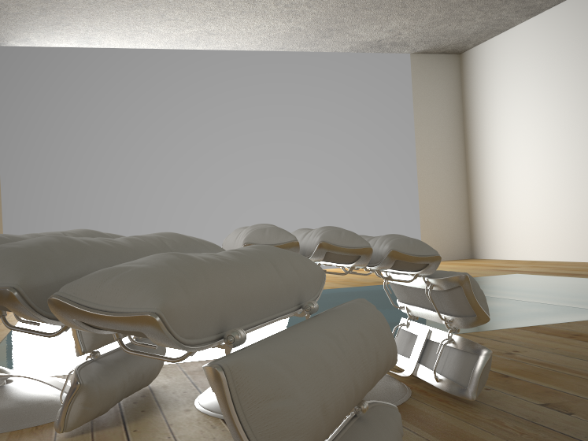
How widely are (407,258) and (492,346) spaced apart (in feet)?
3.12

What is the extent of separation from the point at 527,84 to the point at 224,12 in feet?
10.4

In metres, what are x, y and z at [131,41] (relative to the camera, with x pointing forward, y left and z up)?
(7.03, 1.65, 1.81)

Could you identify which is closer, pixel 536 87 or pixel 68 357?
pixel 68 357

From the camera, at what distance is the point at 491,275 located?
5535mm

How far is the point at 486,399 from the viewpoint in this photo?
163cm

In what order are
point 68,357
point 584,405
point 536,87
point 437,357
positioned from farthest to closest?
point 536,87, point 68,357, point 437,357, point 584,405

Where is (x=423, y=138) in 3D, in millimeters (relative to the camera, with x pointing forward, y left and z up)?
(8236, -1515, 965)

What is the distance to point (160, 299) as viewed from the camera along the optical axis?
25.5 inches

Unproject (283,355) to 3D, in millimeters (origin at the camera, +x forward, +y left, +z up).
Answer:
(677, 10, -131)

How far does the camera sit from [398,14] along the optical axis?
22.0ft

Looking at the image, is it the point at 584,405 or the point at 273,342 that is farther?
the point at 584,405

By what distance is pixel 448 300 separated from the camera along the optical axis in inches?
64.9

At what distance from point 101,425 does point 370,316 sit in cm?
87

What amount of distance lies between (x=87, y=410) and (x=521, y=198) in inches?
259

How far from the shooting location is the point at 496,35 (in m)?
7.65

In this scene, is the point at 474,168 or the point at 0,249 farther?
the point at 474,168

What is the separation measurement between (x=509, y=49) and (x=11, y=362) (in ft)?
21.0

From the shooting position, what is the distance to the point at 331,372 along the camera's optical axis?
0.73m

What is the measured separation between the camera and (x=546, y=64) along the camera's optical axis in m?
6.91

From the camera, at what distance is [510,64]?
747cm

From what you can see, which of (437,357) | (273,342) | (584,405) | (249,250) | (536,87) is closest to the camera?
(273,342)

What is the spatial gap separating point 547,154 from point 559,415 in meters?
5.92
